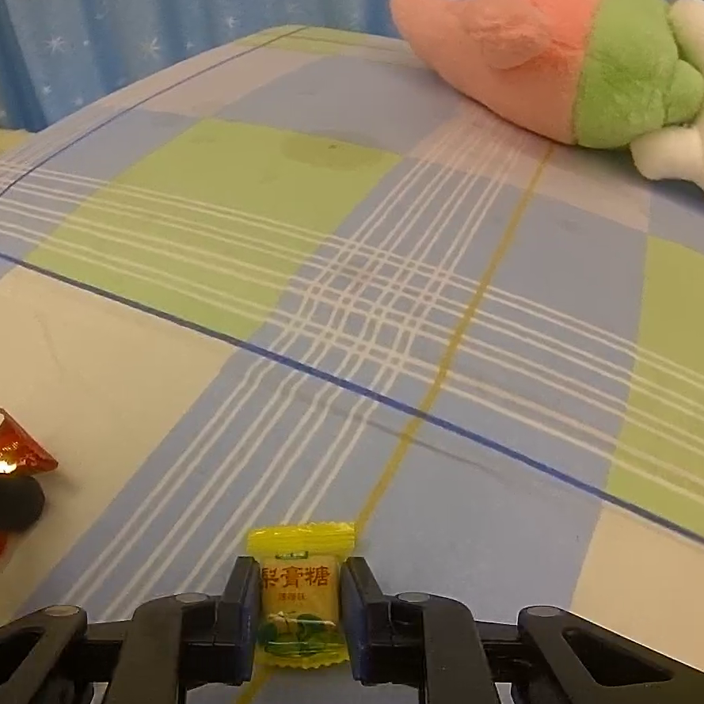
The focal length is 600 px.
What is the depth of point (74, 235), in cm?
29.6
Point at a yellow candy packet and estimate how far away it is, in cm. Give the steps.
Pixel: (298, 560)
Endpoints: (300, 524), (300, 667)
Size in pixels = 667 - 524 = 143 px
Actual size ≈ 3.6 cm
Depth = focal length · actual size / size in pixels = 600 · 3.6 / 143 = 15.1 cm
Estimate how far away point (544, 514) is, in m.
0.181
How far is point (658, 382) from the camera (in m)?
0.209
